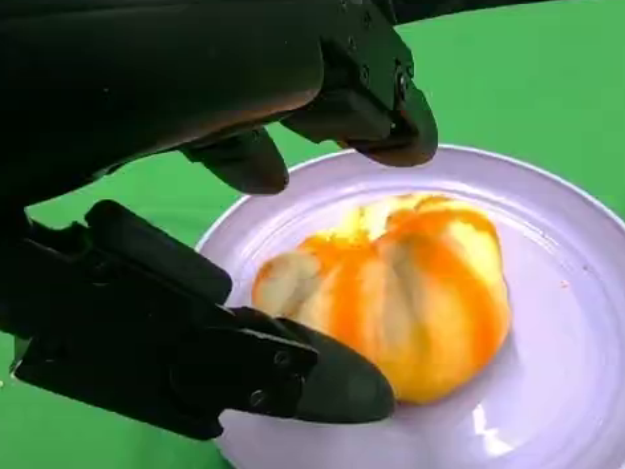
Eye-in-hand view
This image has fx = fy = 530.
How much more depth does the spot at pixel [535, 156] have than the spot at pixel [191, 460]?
4.5 in
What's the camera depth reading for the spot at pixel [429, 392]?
7.2 in
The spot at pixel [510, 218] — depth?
10.3 in
